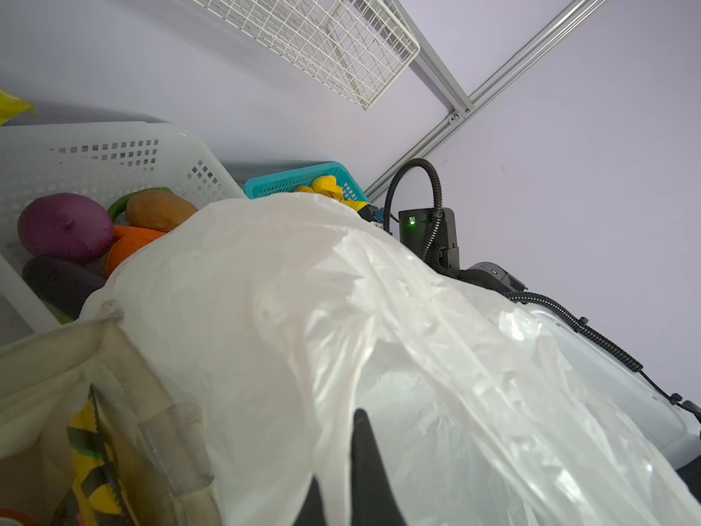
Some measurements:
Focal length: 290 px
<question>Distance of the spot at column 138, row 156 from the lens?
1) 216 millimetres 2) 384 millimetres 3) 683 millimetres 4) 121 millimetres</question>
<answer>2)</answer>
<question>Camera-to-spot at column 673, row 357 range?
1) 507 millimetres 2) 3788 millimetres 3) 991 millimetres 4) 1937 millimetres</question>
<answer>1)</answer>
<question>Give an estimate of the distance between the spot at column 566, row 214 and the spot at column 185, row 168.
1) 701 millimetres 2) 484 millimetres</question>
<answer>1)</answer>
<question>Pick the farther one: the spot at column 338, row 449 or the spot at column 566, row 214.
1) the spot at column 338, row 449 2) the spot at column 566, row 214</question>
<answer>2)</answer>
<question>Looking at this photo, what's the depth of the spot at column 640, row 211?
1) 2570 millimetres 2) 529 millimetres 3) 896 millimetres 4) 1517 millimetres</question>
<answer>2)</answer>
